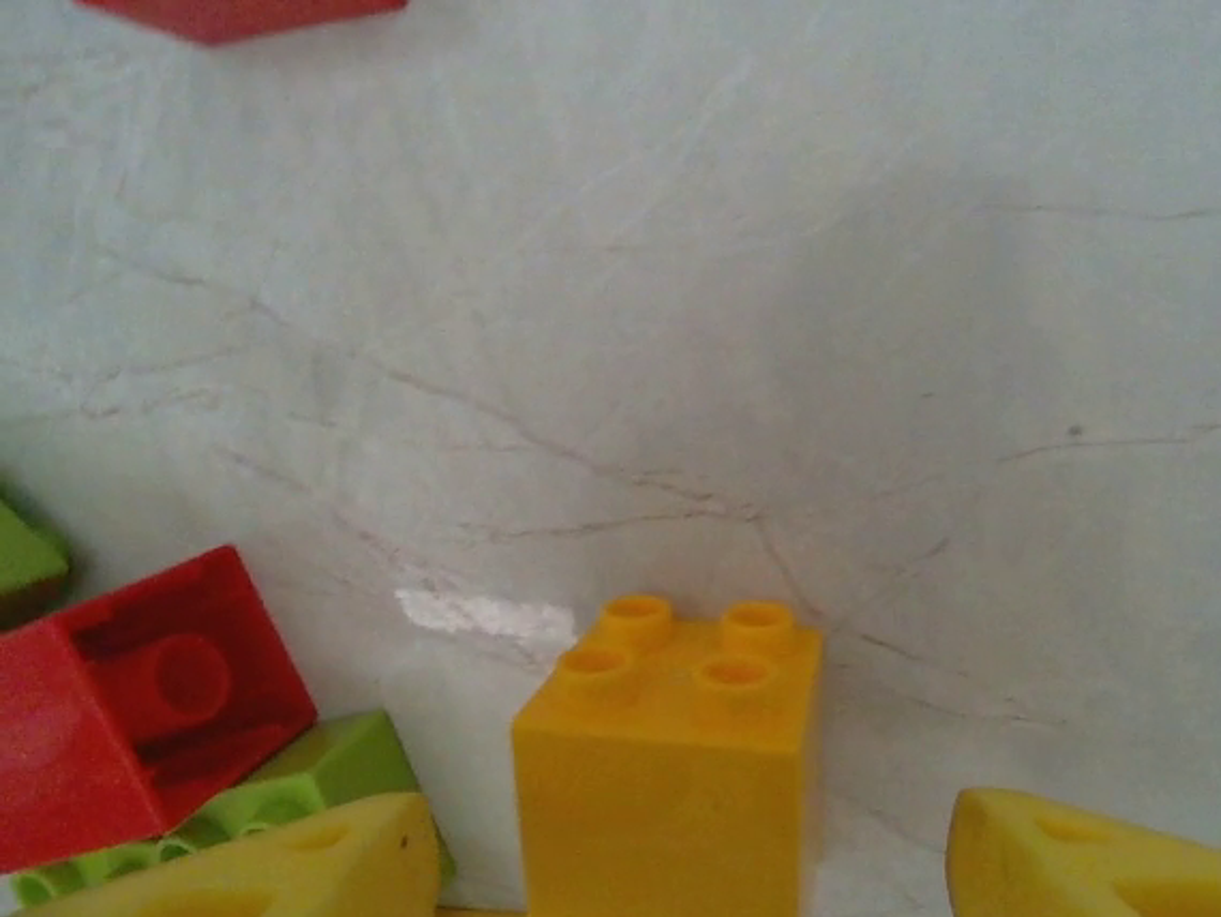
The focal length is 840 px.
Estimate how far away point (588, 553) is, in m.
0.118
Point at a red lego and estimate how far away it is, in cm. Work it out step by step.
Position in the image: (151, 695)
Edges: (83, 604), (173, 827)
Apparent size = √((173 − 83)² + (827 − 604)²) = 240 px
True size ≈ 3.1 cm
Distance = focal length × true size ÷ apparent size = 840 × 3.1 ÷ 240 = 10.8 cm
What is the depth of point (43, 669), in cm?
10.6
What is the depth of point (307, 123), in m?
0.110
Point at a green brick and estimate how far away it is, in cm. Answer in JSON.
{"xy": [350, 759], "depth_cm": 12.4}
